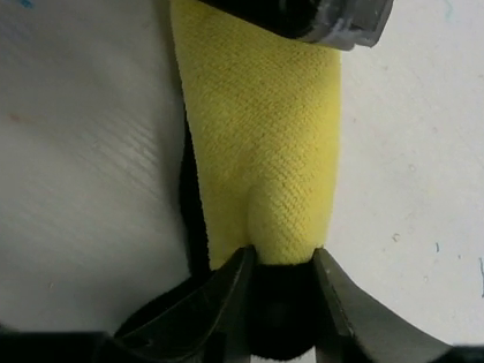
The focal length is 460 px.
Q1. How far would the fingers have to move in a straight line to touch the yellow towel at x=266, y=141 (centimeters)? Round it.
A1. Distance from the claw tips to the yellow towel at x=266, y=141 is estimated at 4 cm.

